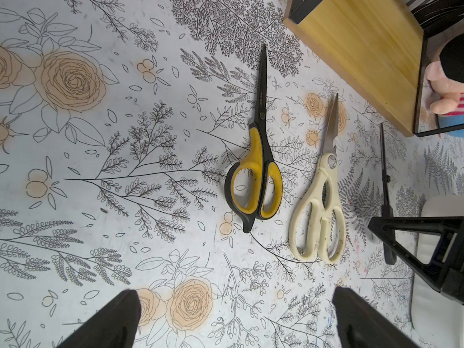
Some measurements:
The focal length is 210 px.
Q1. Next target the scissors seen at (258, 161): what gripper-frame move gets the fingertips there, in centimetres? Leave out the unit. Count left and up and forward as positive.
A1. (-2.5, +1.2, +12.2)

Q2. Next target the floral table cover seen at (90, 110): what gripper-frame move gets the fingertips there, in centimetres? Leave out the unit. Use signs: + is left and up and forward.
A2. (+9.9, +6.1, +8.9)

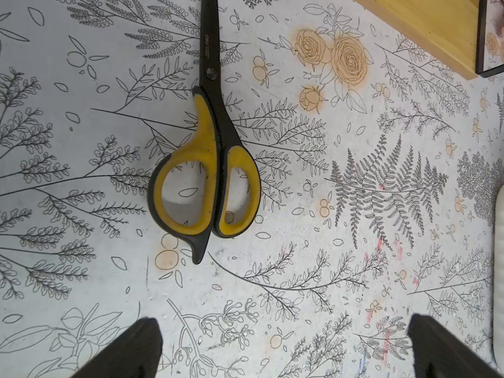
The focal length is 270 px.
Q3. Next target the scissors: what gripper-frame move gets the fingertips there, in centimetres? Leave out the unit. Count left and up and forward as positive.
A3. (+3.8, +2.9, +8.9)

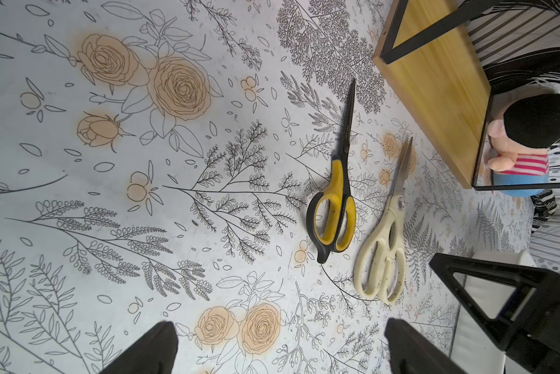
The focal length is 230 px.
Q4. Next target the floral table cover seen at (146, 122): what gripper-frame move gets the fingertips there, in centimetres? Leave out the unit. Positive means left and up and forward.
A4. (+8.1, +6.5, +8.5)

